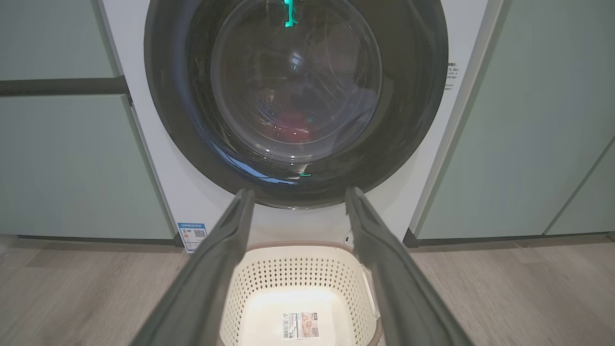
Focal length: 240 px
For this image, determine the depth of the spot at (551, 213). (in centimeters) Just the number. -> 64.2
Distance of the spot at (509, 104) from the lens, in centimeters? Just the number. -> 45.3
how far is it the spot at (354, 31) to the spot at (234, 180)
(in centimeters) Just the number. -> 35.4
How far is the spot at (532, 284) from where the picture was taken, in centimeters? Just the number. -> 64.1
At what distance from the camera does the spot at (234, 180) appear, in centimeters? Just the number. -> 49.2
